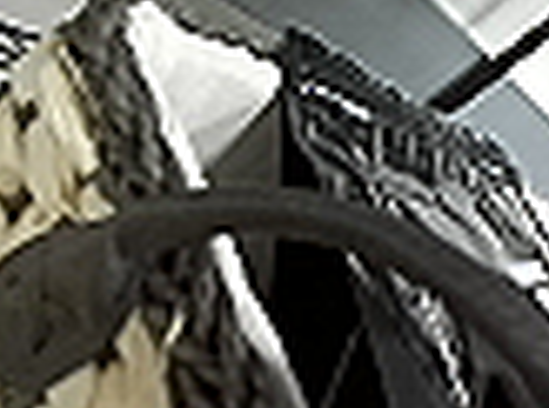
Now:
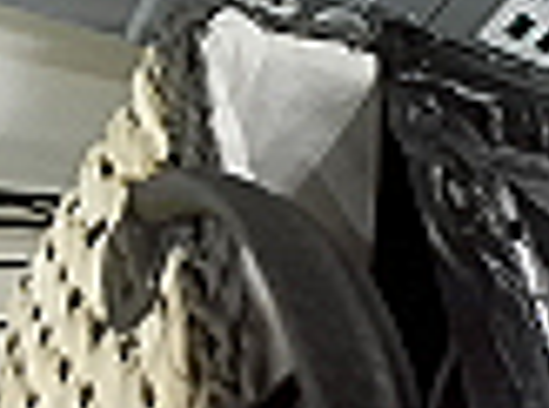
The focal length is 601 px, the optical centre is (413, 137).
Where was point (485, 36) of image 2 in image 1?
out of view
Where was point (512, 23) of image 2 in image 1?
out of view
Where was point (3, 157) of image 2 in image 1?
out of view
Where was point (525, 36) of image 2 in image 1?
out of view
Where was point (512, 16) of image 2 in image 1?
out of view
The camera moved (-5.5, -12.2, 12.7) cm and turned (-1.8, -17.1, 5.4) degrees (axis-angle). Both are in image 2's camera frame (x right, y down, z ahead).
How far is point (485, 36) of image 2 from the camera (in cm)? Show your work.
Match in image 1: out of view, so can't triangulate
Depth by eye ≈ 33.8 cm
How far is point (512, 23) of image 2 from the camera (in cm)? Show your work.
Match in image 1: out of view, so can't triangulate
Depth by eye ≈ 33.9 cm
